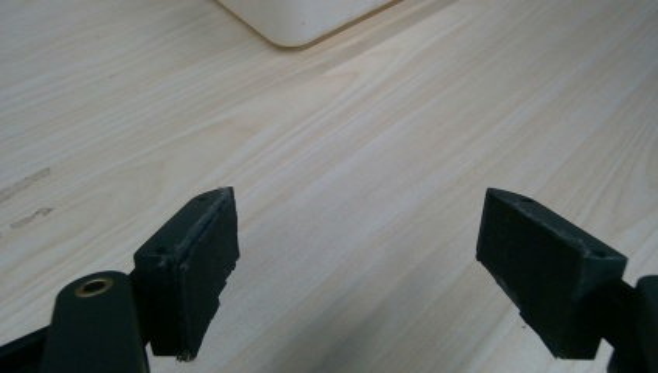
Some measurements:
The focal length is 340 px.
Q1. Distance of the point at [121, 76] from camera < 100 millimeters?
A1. Nope

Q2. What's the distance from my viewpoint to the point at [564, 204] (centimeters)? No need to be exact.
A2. The depth is 17 centimeters.

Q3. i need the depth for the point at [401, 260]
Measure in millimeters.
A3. 156 millimeters or so.

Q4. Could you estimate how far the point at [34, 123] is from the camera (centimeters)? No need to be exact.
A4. Depth: 20 centimeters.

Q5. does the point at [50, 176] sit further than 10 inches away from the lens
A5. Nope

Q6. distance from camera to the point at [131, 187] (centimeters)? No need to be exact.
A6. I'd say 18 centimeters.

